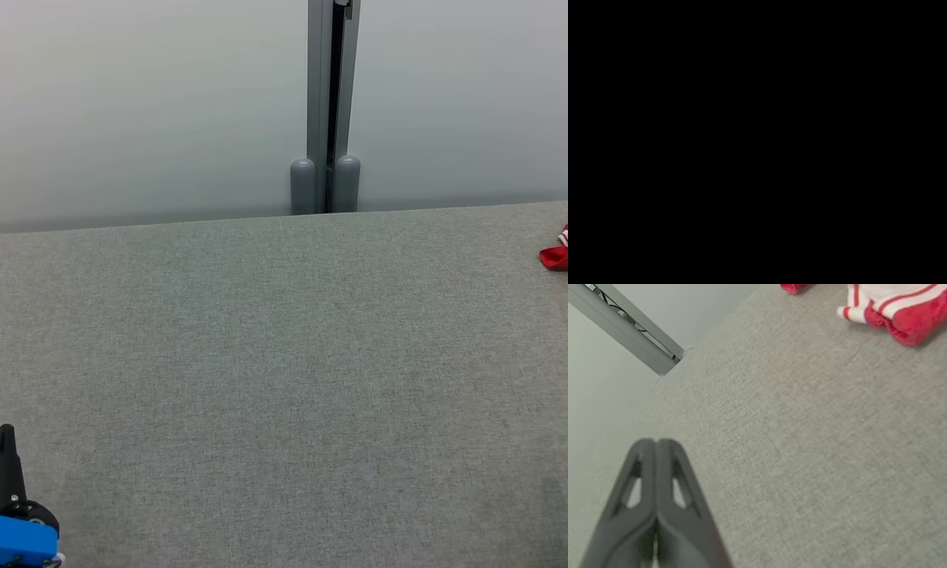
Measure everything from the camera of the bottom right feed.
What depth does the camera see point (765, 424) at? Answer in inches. 10.6in
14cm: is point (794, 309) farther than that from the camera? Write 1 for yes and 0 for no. 1
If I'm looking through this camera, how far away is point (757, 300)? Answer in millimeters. 401mm
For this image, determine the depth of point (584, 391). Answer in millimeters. 728mm
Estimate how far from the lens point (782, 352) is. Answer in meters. 0.308m
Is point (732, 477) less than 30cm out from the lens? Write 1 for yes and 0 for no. 1
